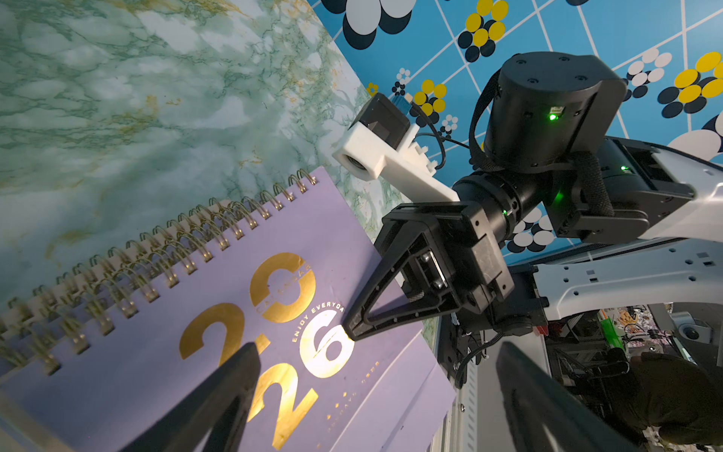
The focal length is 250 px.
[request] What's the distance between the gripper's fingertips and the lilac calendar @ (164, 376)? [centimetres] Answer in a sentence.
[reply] The gap from the gripper tips to the lilac calendar @ (164, 376) is around 10.4 cm.
